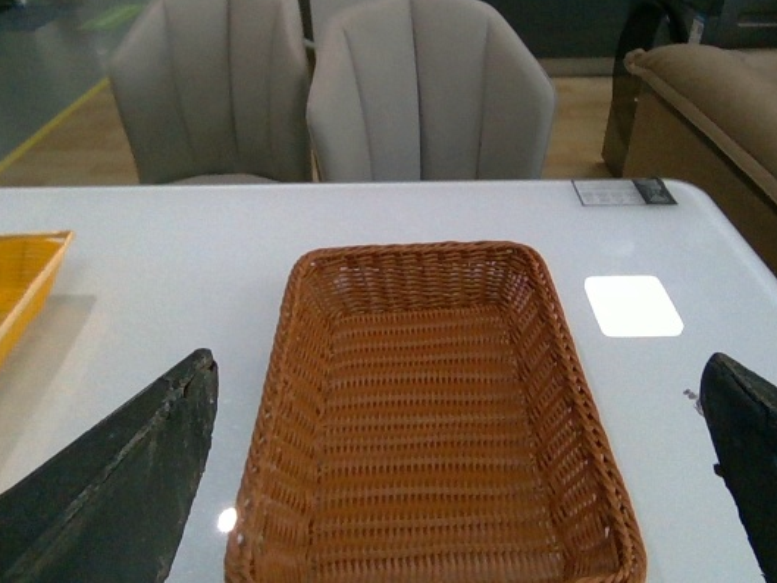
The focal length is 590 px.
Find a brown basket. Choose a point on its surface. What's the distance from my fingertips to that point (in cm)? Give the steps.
Where the fingertips would meet: at (456, 368), depth ~ 10.0 cm
Brown basket: at (429, 442), depth ~ 46.4 cm
Forward = object depth - fingertip depth = 46.4 - 10.0 = 36.4 cm
Right of the fingertips ~ 0.7 cm
Down from the fingertips ~ 14.1 cm
Straight-line distance = sqrt(forward**2 + right**2 + down**2) = sqrt(36.4**2 + 0.7**2 + 14.1**2) = 39.0 cm
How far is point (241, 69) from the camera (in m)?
1.36
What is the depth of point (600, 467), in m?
0.38
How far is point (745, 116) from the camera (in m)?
1.20
